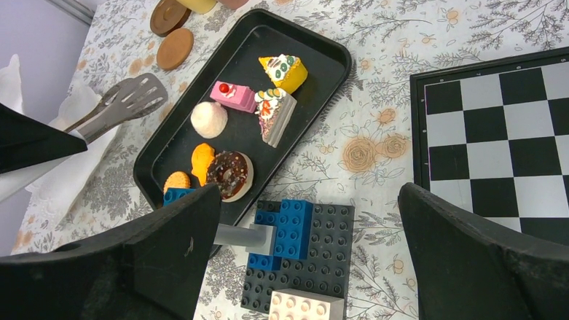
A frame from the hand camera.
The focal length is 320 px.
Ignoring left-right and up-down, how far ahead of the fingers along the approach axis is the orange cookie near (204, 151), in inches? 8.4 in
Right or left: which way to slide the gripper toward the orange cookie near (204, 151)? left
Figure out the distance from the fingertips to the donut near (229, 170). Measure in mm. 289 mm
